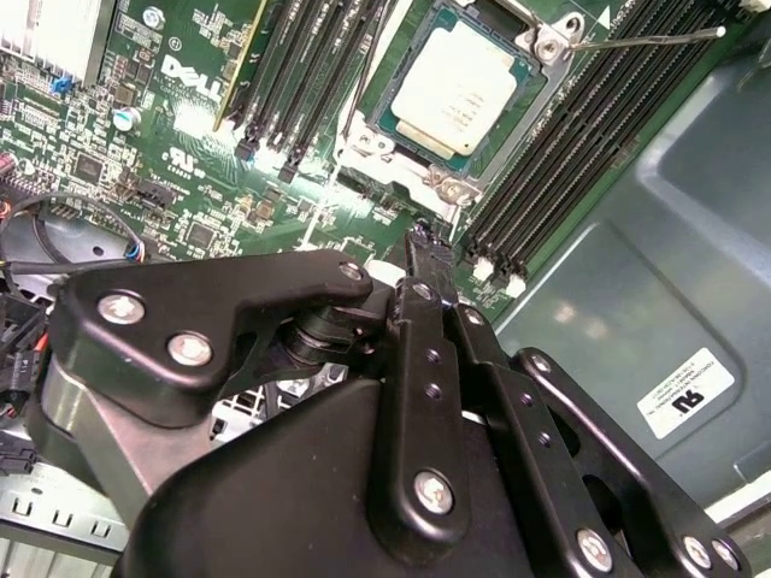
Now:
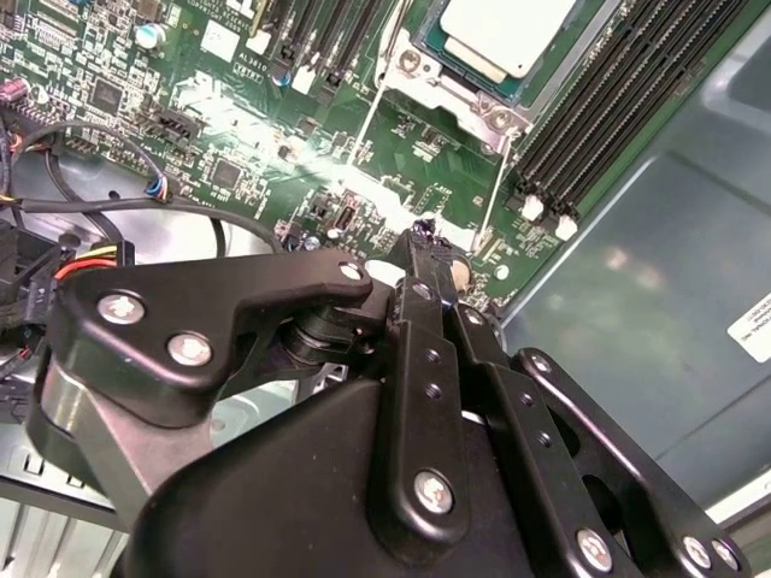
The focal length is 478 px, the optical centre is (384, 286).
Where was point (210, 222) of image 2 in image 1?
hidden
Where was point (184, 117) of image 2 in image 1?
[160, 186]
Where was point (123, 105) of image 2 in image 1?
[103, 176]
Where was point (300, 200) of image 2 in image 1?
hidden
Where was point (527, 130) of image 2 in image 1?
[476, 199]
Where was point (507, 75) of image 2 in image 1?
[455, 152]
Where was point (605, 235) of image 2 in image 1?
[552, 293]
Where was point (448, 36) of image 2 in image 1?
[399, 120]
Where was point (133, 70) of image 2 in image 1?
[112, 146]
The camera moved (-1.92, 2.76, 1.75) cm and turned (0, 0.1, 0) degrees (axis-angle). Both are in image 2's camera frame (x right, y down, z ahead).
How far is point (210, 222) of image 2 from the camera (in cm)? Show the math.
Match in image 1: hidden, so can't triangulate
Depth: about 24.2 cm
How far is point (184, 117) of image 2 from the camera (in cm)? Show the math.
Match in image 1: (160, 186)
Lens distortion: small
With the camera's turn undone = (160, 186) rotated by (0, -0.1, 0) degrees = (159, 186)
Disparity in y = 186 - 117 = 69 px
Pixels from centre = 186 - 286 = -100 px
Depth = (focal length * move down - pixels from centre * move ahead) / disparity = (478 * 2.76 - (-100) * 1.75) / 69 = (1319.28 - (-175)) / 69 = 1494.28 / 69 = 21.7 cm
